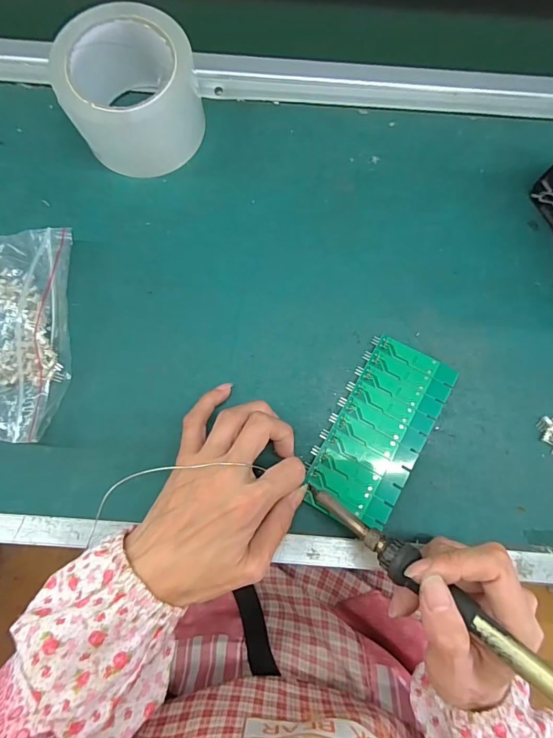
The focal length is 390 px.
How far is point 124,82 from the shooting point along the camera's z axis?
344 mm

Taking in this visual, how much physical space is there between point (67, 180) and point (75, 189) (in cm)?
1.1

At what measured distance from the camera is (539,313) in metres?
0.317

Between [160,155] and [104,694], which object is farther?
[160,155]

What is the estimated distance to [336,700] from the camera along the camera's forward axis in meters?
0.294

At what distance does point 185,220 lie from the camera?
333 mm

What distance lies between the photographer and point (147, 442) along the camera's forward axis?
0.974ft

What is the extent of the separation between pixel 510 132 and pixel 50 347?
43.7 cm

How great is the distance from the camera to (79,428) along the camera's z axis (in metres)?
0.297

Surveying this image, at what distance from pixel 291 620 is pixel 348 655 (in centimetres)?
6.2

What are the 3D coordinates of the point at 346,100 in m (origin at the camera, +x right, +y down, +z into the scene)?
(0.064, -0.248, 0.360)

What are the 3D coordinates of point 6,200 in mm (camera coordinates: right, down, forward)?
(-231, -144, 333)

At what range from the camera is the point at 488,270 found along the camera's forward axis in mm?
324

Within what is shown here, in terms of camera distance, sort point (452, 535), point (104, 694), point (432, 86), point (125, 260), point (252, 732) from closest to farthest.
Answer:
1. point (104, 694)
2. point (252, 732)
3. point (452, 535)
4. point (125, 260)
5. point (432, 86)

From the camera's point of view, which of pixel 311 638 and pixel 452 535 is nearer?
pixel 452 535

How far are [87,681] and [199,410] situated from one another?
16.0 cm

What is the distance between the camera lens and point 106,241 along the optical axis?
32.5cm

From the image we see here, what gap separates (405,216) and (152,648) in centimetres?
36.1

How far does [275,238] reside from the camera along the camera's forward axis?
0.327 m

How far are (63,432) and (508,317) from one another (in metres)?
0.358

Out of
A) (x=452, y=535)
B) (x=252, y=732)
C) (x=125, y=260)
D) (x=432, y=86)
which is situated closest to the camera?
(x=252, y=732)

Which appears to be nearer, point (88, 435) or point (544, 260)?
point (88, 435)

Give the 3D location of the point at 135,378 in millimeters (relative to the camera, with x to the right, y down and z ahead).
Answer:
(-109, 8, 305)
